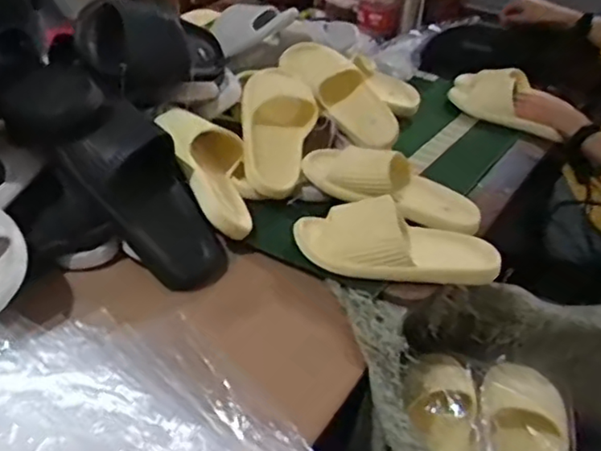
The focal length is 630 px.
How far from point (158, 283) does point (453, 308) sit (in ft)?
1.321

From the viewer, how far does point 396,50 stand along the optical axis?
159.2 cm

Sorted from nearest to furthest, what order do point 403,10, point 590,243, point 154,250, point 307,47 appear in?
point 154,250 → point 307,47 → point 590,243 → point 403,10

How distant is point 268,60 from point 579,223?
72.3 centimetres

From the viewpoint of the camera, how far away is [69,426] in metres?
0.551

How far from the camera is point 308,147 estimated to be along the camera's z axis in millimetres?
1078

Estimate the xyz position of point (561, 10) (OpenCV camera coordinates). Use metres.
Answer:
(0.635, -0.522, 1.509)

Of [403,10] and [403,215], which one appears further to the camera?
[403,10]

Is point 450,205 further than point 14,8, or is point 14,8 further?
point 14,8

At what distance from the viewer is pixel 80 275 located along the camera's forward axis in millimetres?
790

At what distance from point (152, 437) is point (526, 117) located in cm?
103.6

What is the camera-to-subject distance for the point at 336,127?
108.7 centimetres

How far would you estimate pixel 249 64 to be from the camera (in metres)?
1.274

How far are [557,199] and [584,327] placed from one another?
19.76 inches

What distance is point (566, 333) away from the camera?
2.924ft

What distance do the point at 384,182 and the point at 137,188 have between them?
352 millimetres

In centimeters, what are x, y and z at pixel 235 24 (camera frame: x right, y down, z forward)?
(-12.7, -39.3, 124.2)

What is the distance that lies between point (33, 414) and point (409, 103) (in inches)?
37.63

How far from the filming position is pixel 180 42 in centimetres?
89.0

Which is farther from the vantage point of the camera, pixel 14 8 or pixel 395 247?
pixel 14 8

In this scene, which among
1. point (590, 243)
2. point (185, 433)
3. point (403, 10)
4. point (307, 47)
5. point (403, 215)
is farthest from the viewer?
point (403, 10)

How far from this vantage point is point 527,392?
78.5 centimetres

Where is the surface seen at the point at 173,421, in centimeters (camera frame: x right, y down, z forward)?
(-11.3, 17.4, 56.7)
